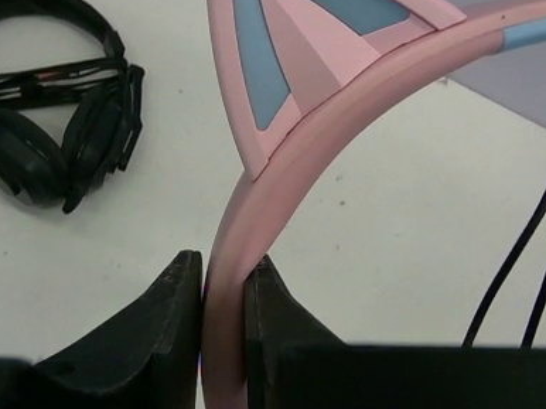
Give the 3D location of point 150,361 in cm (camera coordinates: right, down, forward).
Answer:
(-1.7, 2.2, 7.6)

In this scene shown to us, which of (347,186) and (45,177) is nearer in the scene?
(45,177)

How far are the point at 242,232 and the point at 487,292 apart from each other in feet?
1.799

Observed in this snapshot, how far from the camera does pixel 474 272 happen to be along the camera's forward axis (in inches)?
24.37

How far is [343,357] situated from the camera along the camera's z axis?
0.115ft

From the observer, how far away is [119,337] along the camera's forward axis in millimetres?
88

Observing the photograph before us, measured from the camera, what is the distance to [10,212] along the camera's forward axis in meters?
0.460

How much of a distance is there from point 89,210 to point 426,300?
353 millimetres

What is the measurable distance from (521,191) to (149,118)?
0.446 metres

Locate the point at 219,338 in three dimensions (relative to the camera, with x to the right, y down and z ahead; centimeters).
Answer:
(-1.2, 3.1, 12.8)

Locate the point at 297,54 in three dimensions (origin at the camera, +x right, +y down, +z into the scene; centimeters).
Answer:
(0.5, -3.0, 11.0)

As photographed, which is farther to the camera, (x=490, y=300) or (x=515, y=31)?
(x=490, y=300)

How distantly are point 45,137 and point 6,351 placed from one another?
0.175 m

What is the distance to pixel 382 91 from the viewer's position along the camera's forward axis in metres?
0.109

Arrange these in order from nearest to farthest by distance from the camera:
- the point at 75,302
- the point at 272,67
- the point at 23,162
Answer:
the point at 272,67 → the point at 23,162 → the point at 75,302

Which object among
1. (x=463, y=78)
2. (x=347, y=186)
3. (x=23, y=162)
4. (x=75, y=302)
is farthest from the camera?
(x=463, y=78)

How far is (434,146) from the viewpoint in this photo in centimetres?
64.4

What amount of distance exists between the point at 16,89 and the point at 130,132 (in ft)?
0.331

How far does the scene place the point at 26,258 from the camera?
45.6cm

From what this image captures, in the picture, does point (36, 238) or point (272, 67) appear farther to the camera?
point (36, 238)

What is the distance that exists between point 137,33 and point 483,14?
0.486m

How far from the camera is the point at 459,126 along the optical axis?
0.664 metres

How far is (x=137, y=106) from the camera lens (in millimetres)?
489
